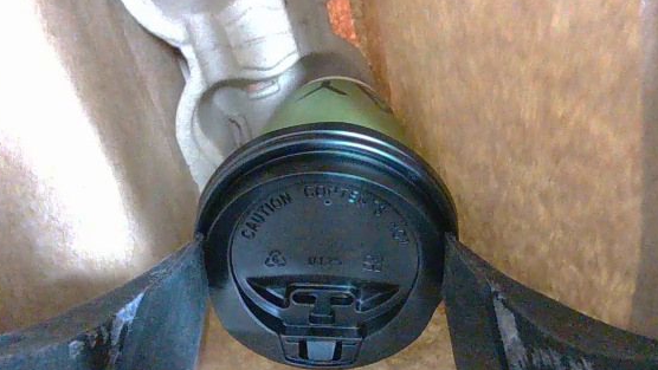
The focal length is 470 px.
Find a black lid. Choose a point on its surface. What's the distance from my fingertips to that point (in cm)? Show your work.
Where the fingertips would meet: at (326, 248), depth ≈ 14.9 cm
Black lid: at (324, 219), depth ≈ 13.2 cm
Forward = object depth − fingertip depth = 13.2 − 14.9 = -1.7 cm
Right of the fingertips ≈ 0.0 cm
Down from the fingertips ≈ -1.0 cm
Distance = √(forward² + right² + down²) = √((-1.7)² + 0.0² + (-1.0)²) = 2.0 cm
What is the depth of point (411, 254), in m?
0.136
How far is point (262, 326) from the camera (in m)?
0.142
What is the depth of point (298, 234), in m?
0.134
